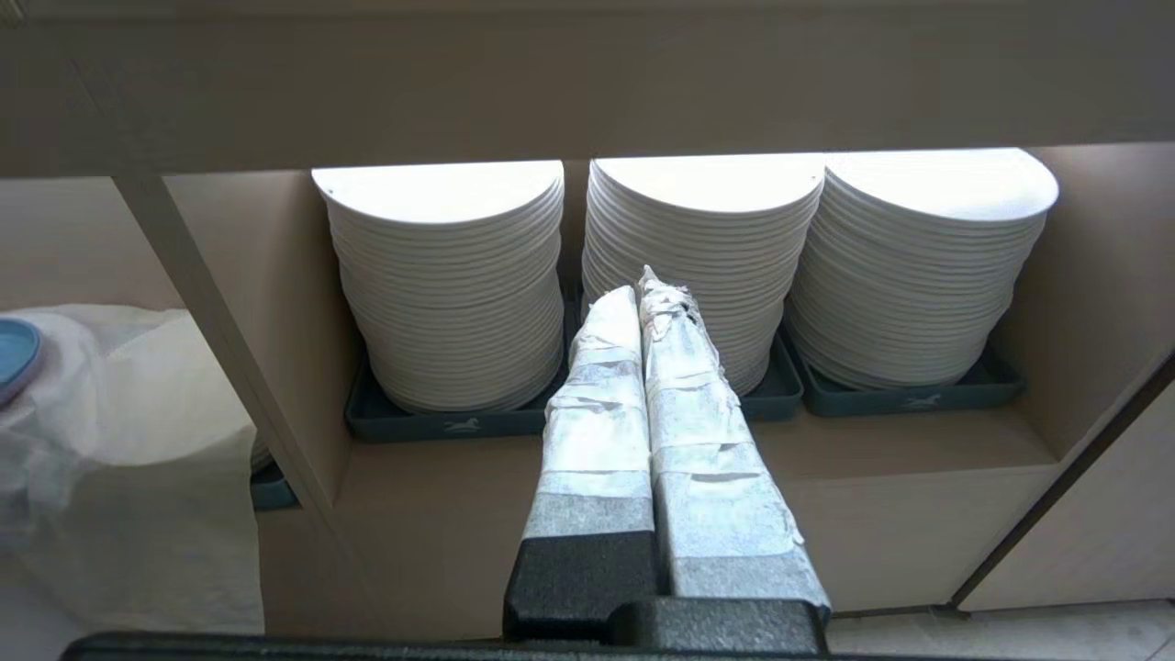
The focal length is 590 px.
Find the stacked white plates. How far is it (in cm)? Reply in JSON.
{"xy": [450, 275], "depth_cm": 54.4}
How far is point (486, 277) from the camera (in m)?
0.559
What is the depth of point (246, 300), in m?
0.461
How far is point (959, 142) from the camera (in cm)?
36.4
